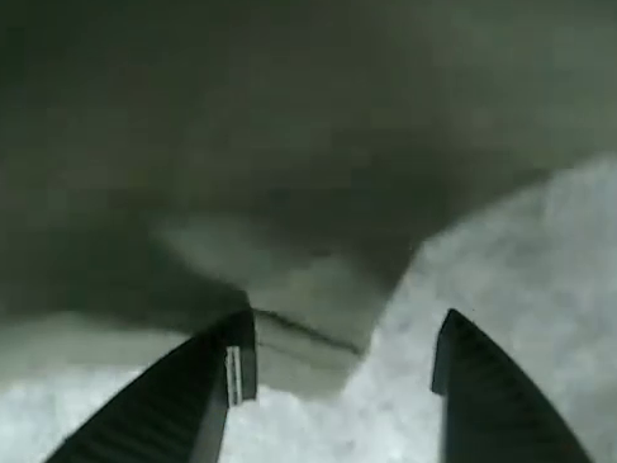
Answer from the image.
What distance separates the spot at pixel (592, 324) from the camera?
16.0 centimetres.
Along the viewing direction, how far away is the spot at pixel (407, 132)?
11.4 centimetres.
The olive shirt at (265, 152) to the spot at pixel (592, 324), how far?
10.8 centimetres.
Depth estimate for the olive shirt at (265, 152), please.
11.0 centimetres.
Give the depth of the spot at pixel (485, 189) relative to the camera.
12.7 centimetres.
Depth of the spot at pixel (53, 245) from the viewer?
11.0 centimetres.
